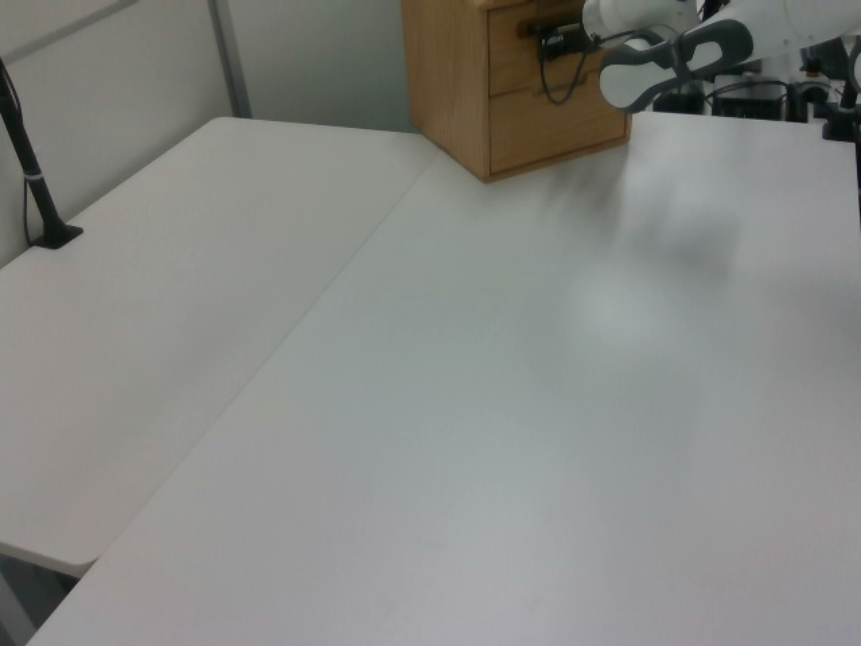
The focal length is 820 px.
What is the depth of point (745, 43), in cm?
104.6
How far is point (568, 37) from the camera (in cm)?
136.0
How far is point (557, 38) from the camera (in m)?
1.382
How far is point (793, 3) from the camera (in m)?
0.992
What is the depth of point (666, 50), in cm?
112.2
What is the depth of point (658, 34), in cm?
120.7
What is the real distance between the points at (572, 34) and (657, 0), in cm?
20.1
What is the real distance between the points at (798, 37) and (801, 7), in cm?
4.2
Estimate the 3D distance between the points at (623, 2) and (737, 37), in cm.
22.9
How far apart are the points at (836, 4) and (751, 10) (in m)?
0.107
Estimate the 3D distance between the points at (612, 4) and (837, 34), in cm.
35.4
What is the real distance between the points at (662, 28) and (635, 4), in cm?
5.5
